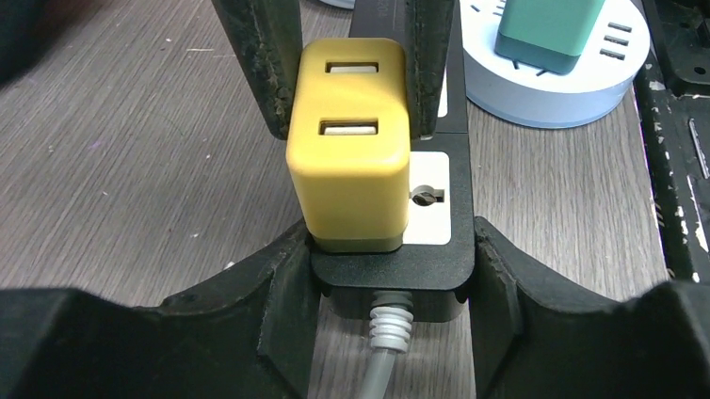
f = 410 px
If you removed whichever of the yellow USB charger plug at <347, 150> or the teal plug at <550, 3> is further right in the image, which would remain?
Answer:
The yellow USB charger plug
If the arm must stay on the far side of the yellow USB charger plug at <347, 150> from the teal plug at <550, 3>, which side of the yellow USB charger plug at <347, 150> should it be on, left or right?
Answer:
Left
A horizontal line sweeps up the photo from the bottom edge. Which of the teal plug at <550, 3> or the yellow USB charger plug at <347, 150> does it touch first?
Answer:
The yellow USB charger plug
